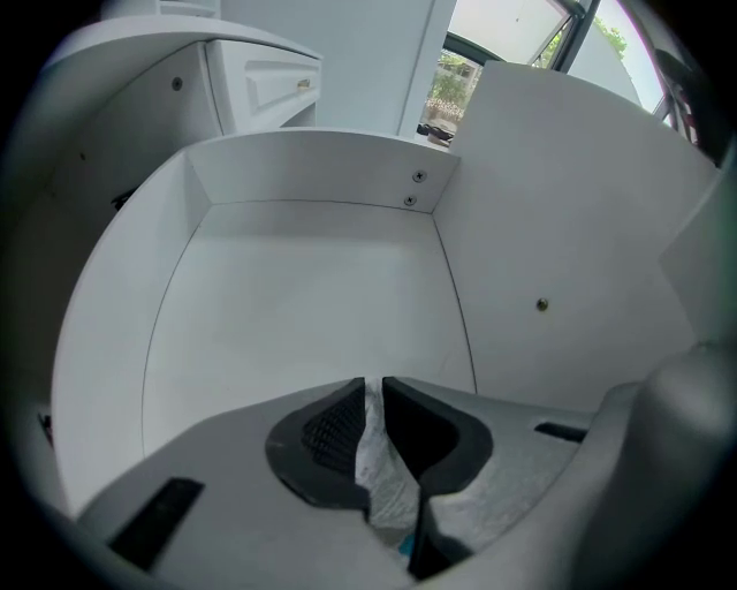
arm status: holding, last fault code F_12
I need to know which of the spot at (245, 179) and the spot at (518, 242) is farther from the camera. -> The spot at (245, 179).
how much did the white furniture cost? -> Can't tell from the photo.
Say whether the spot at (386, 202) sits closer to the lens than the open white drawer at (299, 301) does. -> No.
How far off is the open white drawer at (299, 301) from the spot at (439, 196)? -> Approx. 19.6 centimetres.
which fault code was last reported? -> The last fault code reported was F_12.
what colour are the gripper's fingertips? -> The fingertips are black.
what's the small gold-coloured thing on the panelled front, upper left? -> It's a knob or pull handle.
